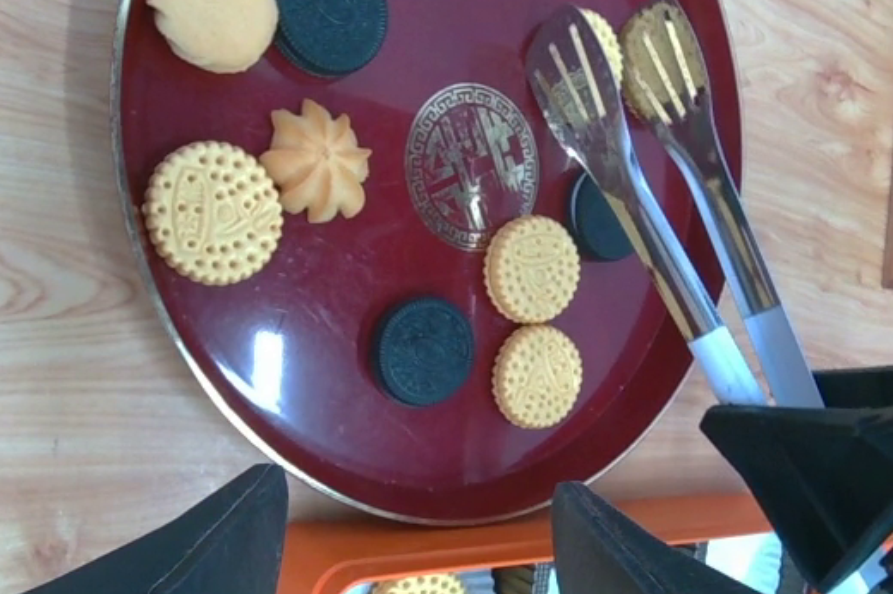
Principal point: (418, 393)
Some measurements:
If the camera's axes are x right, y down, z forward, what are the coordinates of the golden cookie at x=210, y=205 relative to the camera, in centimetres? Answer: -7.1, -6.5, 25.4
